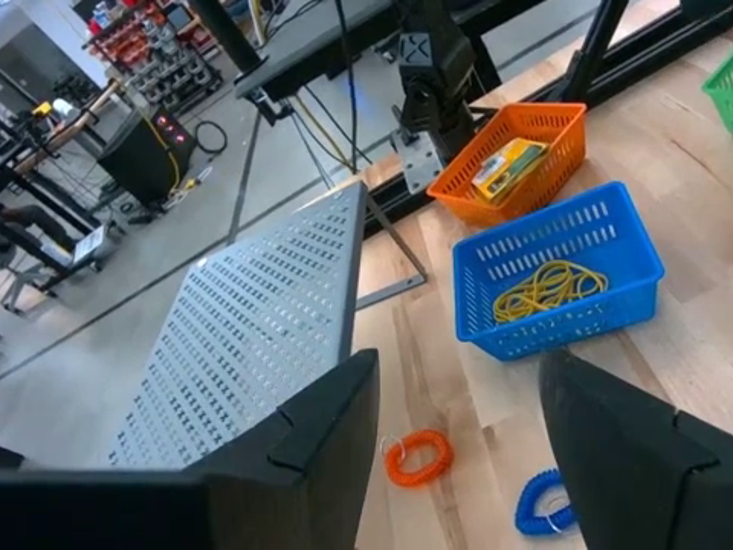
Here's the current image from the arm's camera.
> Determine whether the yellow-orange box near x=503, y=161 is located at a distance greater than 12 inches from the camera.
yes
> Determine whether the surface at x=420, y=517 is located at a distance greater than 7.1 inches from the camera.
yes
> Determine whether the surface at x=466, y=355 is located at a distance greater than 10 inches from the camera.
yes
